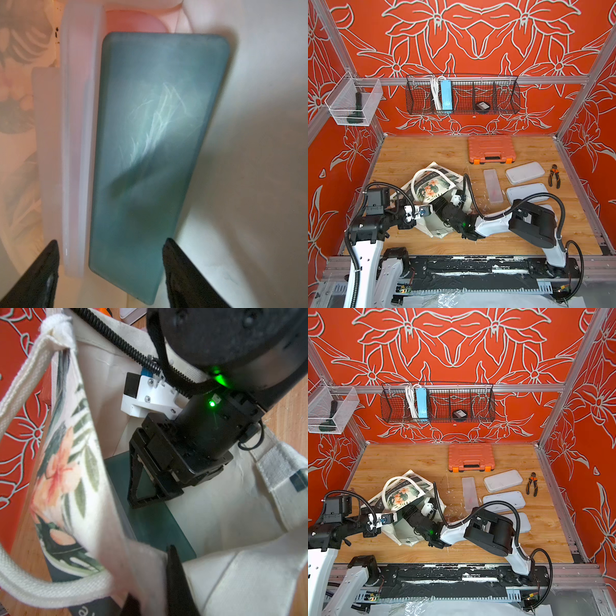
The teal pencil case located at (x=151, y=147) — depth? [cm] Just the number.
10.2
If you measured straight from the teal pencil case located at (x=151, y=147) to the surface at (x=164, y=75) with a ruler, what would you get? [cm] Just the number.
3.7
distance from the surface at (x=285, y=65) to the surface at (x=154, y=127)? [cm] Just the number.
6.0
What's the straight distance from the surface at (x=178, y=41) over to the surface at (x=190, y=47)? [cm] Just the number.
0.6
